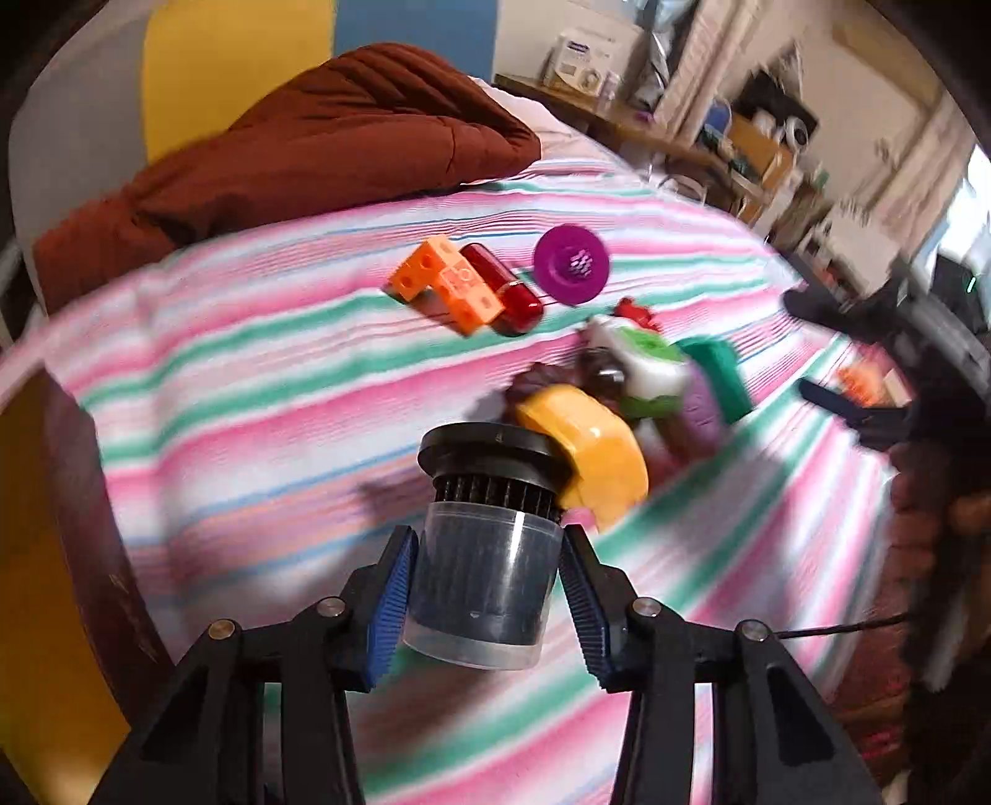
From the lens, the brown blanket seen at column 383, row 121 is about 240 millimetres away.
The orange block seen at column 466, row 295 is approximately 26 millimetres in width.
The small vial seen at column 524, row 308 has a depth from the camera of 218 millimetres.
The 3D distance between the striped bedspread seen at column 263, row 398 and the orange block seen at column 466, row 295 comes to 123 millimetres.
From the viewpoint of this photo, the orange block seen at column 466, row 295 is 205 millimetres away.
